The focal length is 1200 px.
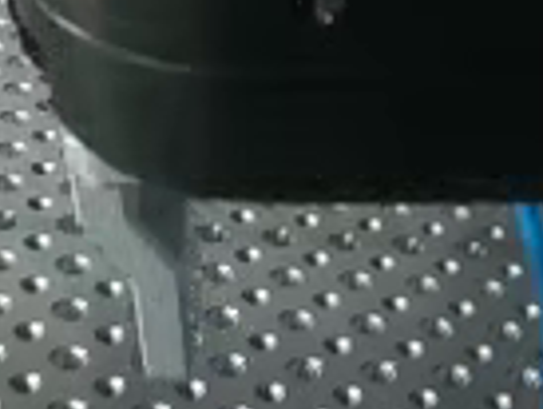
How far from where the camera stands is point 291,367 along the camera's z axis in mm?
309

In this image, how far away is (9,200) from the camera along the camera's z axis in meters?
0.35

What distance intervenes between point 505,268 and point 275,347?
88 millimetres

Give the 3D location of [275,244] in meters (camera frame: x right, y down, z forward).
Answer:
(0.001, 0.012, 0.356)

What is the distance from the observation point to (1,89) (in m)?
0.41

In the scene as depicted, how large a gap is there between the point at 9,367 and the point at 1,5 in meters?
0.21

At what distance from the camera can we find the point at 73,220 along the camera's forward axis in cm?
35.1

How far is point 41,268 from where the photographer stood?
0.33 meters

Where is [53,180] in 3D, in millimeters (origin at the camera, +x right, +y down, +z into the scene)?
(-66, -7, 365)

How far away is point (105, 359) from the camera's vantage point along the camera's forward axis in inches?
11.75

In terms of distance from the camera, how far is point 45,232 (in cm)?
34.1

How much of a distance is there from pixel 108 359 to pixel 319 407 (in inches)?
2.11

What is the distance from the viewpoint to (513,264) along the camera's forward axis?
36.4 cm

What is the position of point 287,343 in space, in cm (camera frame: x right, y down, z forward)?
(0.4, 3.6, 31.4)

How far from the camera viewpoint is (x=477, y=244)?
370mm
